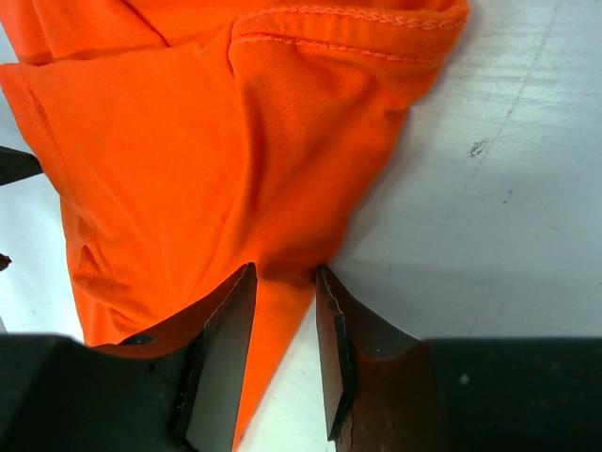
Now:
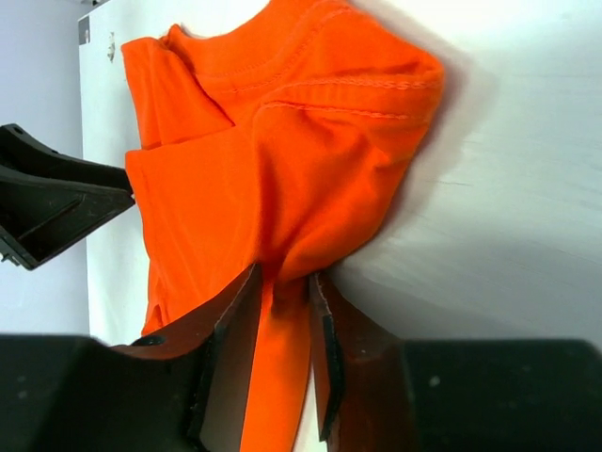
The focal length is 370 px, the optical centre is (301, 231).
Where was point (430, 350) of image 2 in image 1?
on the gripper
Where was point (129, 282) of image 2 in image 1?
[20, 210]
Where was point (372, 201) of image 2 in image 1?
moved
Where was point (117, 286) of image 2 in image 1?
[8, 227]
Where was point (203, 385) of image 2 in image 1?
on the gripper
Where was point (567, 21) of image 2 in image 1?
out of view
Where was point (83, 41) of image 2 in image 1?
out of view
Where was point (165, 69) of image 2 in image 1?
out of view
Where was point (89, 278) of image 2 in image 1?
out of view
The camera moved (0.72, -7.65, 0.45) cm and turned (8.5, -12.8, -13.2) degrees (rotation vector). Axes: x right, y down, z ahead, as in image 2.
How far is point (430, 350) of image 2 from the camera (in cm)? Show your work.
Same point in image 1: it moves with the camera, so can't triangulate
Depth: about 3.4 cm
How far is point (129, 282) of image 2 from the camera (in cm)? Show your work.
Same point in image 1: (20, 210)
Lens distortion: small
Without the rotation = (20, 210) rotated by (-8.5, 12.8, 13.2) degrees = (139, 217)
Shift in y = 217 - 282 = -65 px
Pixels from centre = 217 - 231 = -14 px
Depth = (focal length * move down - pixels from centre * move ahead) / shift = (370 * (-7.65) - (-14) * 0.45) / (-65) = (-2830.5 - (-6.3)) / (-65) = -2824.2 / (-65) = 43.4 cm
